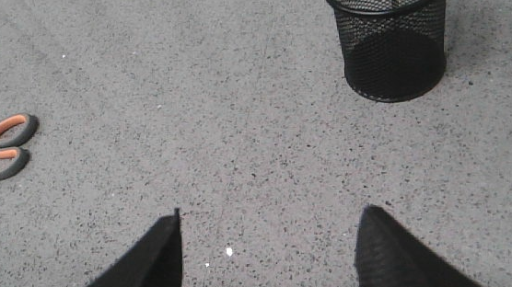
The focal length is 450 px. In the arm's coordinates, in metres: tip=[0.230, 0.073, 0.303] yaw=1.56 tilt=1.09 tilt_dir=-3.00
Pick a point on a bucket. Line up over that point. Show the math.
Bucket: at (391, 16)
Going straight down, the gripper lands: below the picture
Error right in the picture ≈ 0.058 m
Error up in the picture ≈ 0.183 m
Picture right, in the arm's axes = (cos(yaw), sin(yaw)) = (cos(1.56), sin(1.56)) = (0.011, 1.000)
Picture up, in the arm's axes = (-sin(yaw), cos(yaw)) = (-1.000, 0.011)
Move = error right × picture right + error up × picture up = 0.058 × (0.011, 1.000) + 0.183 × (-1.000, 0.011) = (-0.182, 0.060) m
Goal = tip + move = (0.230, 0.073) + (-0.182, 0.060) = (0.048, 0.133) m
Distance to move = √((-0.182)² + 0.060²) = 0.192 m
Lined up to begin with (within 0.02 m)? 0.192 ≥ 0.02, so no
